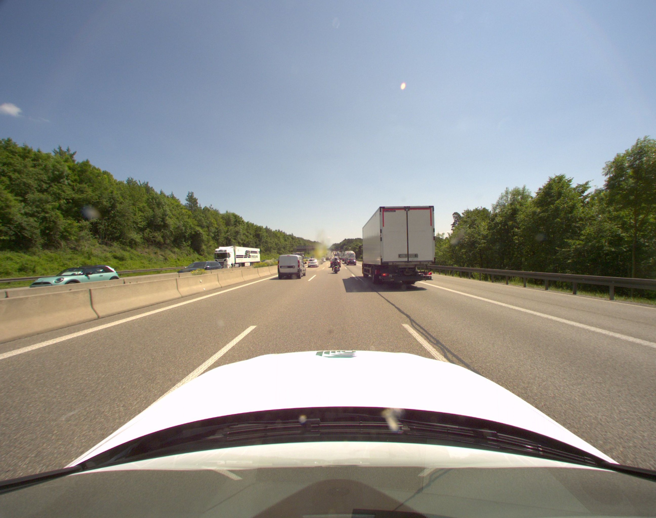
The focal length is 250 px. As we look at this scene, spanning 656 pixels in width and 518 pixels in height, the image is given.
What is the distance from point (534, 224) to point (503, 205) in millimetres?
8010

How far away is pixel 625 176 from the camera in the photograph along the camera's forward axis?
14757 mm

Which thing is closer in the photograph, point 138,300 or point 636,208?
point 138,300

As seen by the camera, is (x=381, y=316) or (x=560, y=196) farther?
(x=560, y=196)

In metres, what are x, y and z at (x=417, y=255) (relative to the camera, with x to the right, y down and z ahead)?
(3.91, -0.10, 11.33)

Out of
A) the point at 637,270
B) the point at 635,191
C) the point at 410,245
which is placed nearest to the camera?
the point at 410,245

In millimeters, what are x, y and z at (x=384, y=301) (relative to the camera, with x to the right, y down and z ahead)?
(1766, 1505, 8440)

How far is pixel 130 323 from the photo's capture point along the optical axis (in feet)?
20.0

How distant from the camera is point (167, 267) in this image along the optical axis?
4337cm

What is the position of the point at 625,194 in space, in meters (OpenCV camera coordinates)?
(16.01, -3.40, 13.43)

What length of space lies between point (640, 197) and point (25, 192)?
5615 cm

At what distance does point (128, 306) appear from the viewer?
296 inches

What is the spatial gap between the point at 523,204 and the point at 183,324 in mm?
28558

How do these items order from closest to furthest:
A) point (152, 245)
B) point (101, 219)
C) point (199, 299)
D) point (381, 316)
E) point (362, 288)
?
point (381, 316) → point (199, 299) → point (362, 288) → point (101, 219) → point (152, 245)

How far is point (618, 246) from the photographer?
49.8 feet

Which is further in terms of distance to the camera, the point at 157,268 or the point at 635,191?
the point at 157,268

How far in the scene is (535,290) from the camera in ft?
34.9

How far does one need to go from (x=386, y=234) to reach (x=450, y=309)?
5.10 m

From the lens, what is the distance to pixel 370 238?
1489cm

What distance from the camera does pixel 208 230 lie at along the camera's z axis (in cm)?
6996

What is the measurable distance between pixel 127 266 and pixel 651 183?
52.5 metres

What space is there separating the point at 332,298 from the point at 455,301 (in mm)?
4283

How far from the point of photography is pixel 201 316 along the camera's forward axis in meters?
6.72
